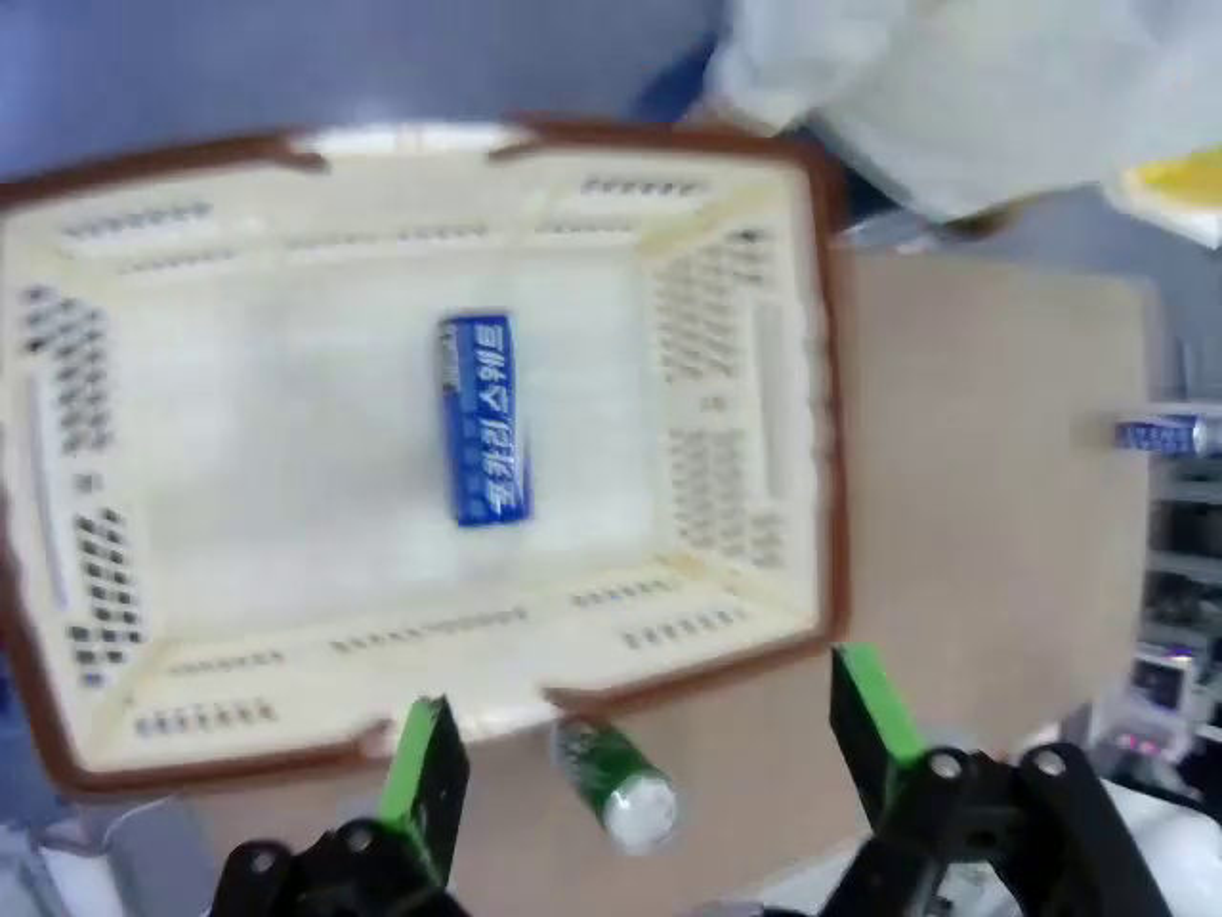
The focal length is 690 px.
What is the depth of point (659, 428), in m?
0.487
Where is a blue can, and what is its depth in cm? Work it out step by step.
Location: (482, 419)
Endpoints: (473, 314), (493, 523)
Apparent size = √((493 - 473)² + (523 - 314)²) = 210 px
Real size ≈ 13.1 cm
Depth = focal length · real size / apparent size = 690 · 13.1 / 210 = 43.0 cm
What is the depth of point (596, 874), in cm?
52.0
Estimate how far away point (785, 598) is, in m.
0.361
